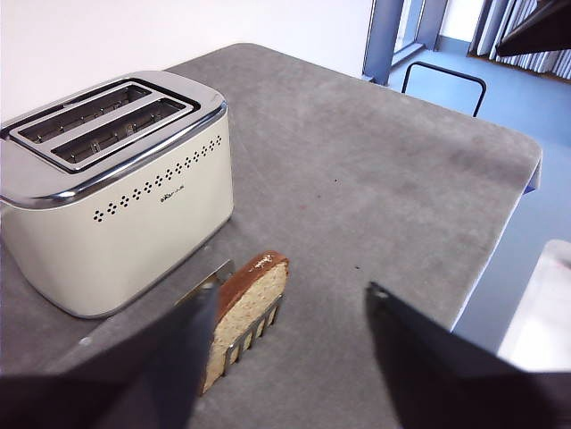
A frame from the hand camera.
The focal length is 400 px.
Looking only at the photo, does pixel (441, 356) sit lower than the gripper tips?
Yes.

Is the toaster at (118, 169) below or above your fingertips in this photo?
In the photo, the toaster at (118, 169) is above the fingertips.

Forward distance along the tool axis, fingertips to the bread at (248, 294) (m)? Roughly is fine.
It's 0.16 meters.

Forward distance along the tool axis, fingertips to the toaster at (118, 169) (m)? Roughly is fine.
It's 0.23 meters.

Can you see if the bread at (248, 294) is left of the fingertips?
yes

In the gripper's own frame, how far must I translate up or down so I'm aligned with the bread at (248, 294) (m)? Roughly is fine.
Shift 0.10 meters down.

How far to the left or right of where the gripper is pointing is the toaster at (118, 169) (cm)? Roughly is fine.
Estimate: 15 centimeters left.

